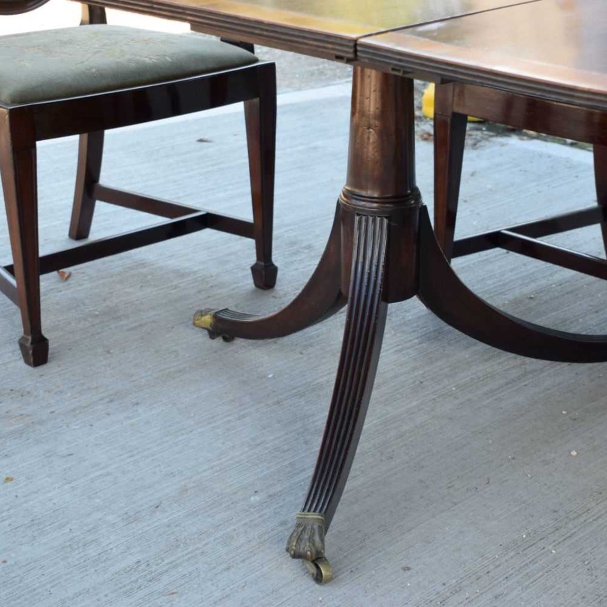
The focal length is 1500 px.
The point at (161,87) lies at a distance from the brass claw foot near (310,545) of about 80 cm.
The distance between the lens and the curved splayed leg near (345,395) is 200 cm.
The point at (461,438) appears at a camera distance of 214 cm.
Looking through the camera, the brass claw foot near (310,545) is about 186 cm away.
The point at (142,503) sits 198 cm from the camera.
